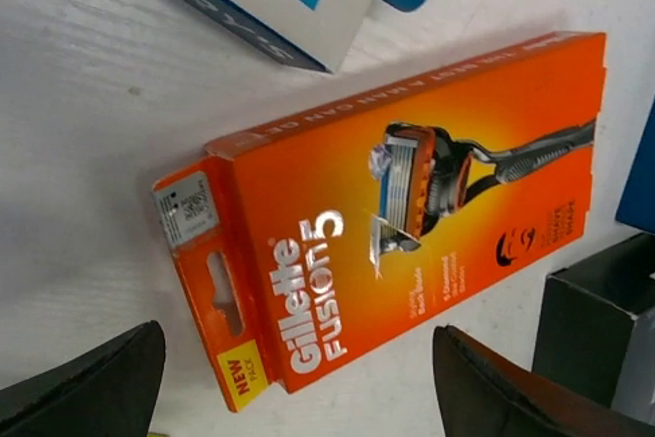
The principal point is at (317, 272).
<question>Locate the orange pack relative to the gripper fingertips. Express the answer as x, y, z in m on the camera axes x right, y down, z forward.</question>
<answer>(0.019, -0.038, 0.045)</answer>
